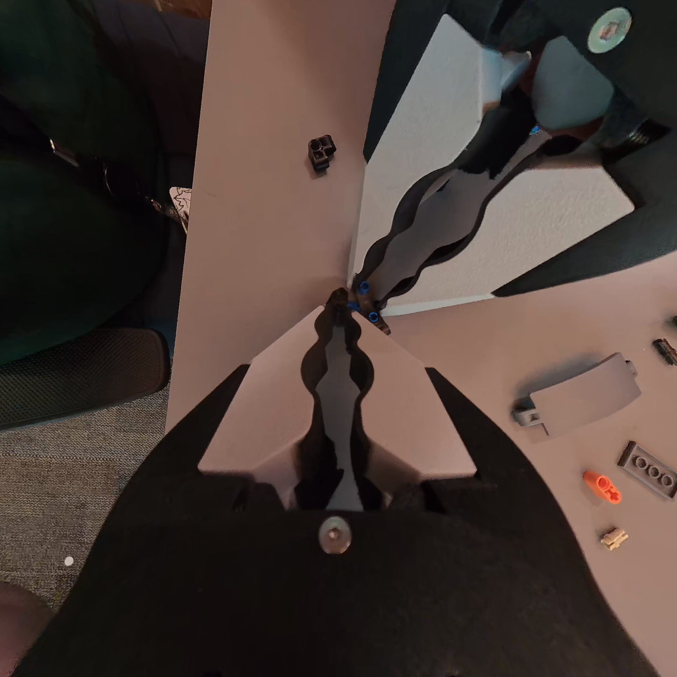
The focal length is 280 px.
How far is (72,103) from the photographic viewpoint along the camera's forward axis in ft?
0.62

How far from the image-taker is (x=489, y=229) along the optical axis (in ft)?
0.29

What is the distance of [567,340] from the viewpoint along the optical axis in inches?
6.39

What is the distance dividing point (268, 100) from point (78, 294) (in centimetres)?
20.0

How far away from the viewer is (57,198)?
0.18 meters

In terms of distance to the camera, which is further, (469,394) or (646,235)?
(469,394)

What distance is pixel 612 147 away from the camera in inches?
2.53

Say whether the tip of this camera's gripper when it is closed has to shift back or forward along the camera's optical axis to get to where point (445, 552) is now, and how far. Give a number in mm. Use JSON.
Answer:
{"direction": "back", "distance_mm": 105}

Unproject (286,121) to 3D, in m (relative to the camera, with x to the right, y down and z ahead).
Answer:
(-0.031, -0.129, 0.169)

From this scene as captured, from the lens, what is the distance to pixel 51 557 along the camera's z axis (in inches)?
34.44

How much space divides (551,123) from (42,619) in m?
0.33

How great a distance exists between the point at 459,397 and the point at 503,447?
0.02 metres

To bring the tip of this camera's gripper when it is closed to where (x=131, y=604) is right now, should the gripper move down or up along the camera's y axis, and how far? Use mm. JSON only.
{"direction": "down", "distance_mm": 54}

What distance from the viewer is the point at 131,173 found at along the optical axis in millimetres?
227

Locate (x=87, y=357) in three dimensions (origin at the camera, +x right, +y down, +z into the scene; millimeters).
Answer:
(-247, 19, 280)

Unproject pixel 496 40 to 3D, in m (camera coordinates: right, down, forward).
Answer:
(0.039, -0.073, 0.069)

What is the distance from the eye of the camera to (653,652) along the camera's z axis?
14.6 centimetres

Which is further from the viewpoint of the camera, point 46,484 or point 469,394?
point 46,484

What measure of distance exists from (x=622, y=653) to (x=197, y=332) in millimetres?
170

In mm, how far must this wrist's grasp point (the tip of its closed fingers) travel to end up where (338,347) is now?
21

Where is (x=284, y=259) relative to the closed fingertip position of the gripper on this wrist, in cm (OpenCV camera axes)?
(-3.1, -3.0, 0.8)

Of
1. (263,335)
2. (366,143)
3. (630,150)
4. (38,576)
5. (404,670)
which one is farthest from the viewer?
(38,576)

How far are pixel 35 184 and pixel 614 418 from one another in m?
0.37

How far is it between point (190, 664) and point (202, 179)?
192 millimetres

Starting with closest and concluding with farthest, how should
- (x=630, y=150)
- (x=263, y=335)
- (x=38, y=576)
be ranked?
(x=630, y=150) → (x=263, y=335) → (x=38, y=576)

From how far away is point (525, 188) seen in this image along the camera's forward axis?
0.253 feet
